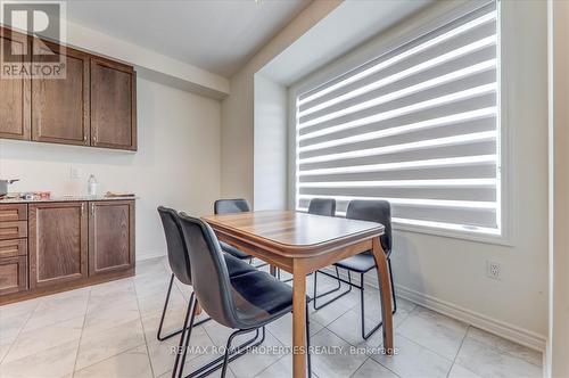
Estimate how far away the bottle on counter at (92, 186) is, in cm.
264.8
